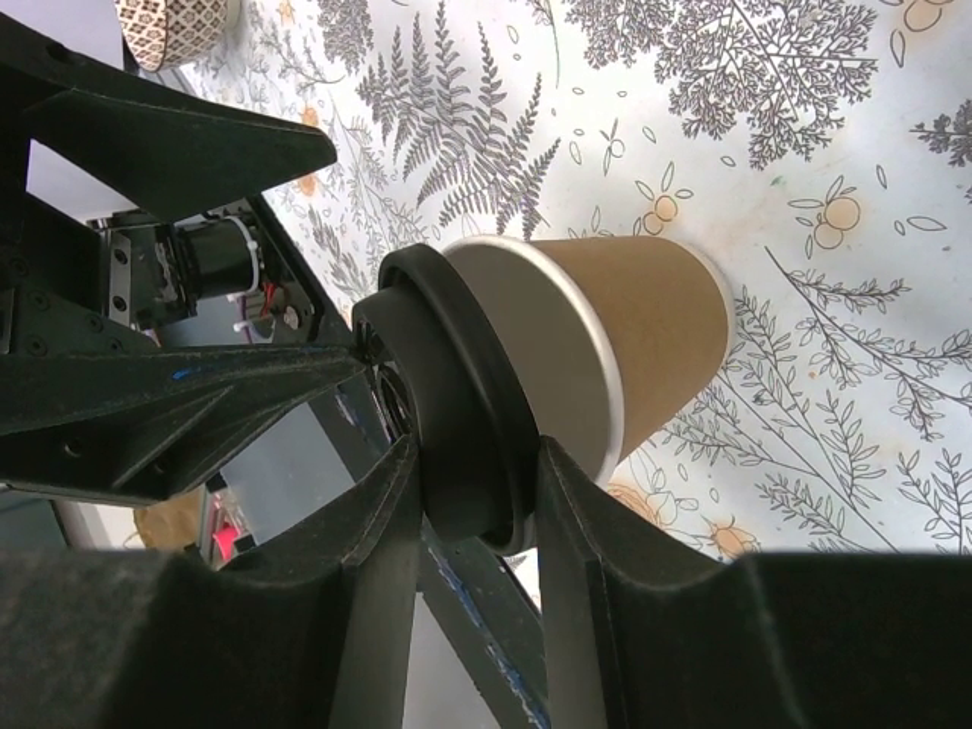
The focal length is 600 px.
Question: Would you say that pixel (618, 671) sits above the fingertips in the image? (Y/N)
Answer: N

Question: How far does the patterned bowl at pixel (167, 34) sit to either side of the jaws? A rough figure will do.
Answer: left: 0.21 m

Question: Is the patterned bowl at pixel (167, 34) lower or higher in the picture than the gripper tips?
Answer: higher

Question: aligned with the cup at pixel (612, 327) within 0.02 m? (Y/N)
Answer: N

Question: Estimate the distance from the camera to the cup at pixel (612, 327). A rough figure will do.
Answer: 0.16 m

